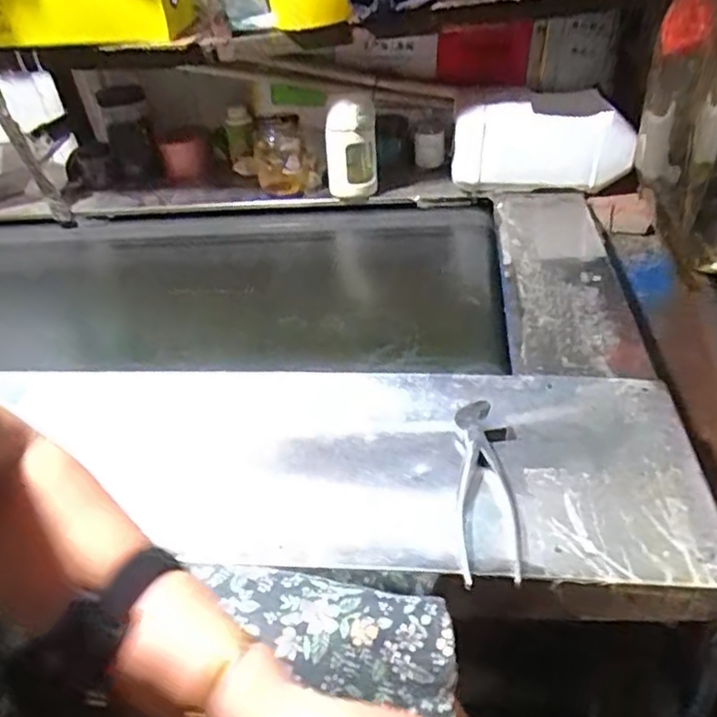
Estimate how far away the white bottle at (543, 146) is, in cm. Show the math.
Edge pixels: (453, 137), (636, 142)
Physical size across the view ~ 27.9 cm
Apparent size = sqrt((636 - 453)**2 + (142 - 137)**2) = 183 px
Focal length ~ 670 px
Distance from the camera = focal length * physical size / apparent size = 670 * 27.9 / 183 = 102.1 cm
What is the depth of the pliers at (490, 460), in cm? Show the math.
Edge pixels: (463, 406), (472, 585)
Physical size across the view ~ 14.4 cm
Apparent size = sqrt((472 - 463)**2 + (585 - 406)**2) = 179 px
Distance from the camera = focal length * physical size / apparent size = 670 * 14.4 / 179 = 53.9 cm
